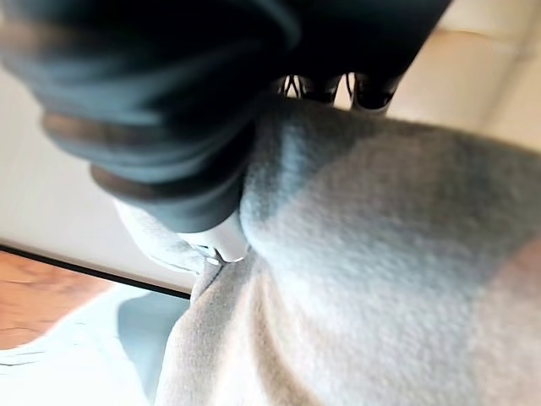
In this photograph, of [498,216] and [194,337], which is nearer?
[498,216]

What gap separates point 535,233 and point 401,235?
3.0cm

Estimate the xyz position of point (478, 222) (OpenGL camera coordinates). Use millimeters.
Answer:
(60, -2, -73)

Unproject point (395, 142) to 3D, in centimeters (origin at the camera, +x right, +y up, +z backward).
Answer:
(3.9, 2.1, -7.7)

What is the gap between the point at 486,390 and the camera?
71mm

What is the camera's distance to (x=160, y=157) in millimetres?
58

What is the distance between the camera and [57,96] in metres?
0.045

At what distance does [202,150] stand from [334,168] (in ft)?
0.144

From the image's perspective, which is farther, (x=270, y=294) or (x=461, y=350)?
(x=270, y=294)

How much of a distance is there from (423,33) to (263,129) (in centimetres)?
4.9

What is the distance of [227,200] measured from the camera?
8.2 centimetres

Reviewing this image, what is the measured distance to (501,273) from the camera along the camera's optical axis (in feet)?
0.225

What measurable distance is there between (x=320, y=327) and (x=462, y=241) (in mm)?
50

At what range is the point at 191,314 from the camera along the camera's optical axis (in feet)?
0.418

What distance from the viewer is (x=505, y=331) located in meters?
0.067

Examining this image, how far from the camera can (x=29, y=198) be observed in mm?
498

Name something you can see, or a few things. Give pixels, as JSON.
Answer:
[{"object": "cloth", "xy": [379, 271]}]
